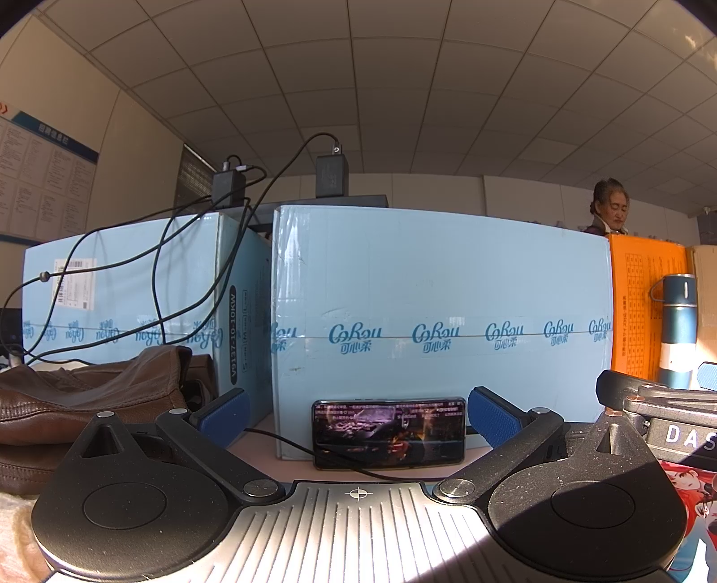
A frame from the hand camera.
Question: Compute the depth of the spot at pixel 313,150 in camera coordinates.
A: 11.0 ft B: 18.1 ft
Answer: A: 11.0 ft

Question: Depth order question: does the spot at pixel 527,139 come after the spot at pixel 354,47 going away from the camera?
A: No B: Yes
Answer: B: Yes

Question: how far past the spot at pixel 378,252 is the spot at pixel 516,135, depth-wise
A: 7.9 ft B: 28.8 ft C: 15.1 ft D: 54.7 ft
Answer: A: 7.9 ft

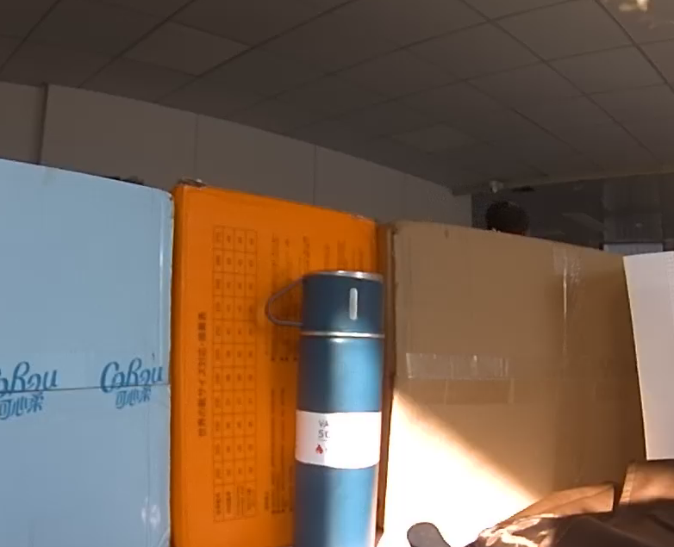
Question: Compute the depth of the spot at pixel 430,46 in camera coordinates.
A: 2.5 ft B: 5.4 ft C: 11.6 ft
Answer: C: 11.6 ft

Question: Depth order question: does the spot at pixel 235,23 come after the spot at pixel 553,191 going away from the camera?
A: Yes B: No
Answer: B: No

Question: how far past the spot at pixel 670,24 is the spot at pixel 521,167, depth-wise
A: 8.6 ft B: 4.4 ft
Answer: A: 8.6 ft

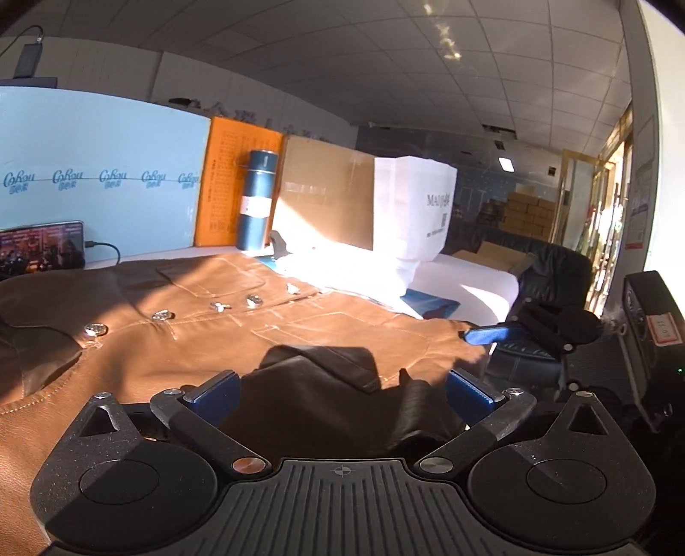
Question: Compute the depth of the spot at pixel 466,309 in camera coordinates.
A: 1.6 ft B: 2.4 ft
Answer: A: 1.6 ft

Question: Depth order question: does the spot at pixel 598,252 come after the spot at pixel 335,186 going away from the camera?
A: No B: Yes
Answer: B: Yes

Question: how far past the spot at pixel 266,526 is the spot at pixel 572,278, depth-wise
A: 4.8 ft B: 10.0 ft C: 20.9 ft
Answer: A: 4.8 ft

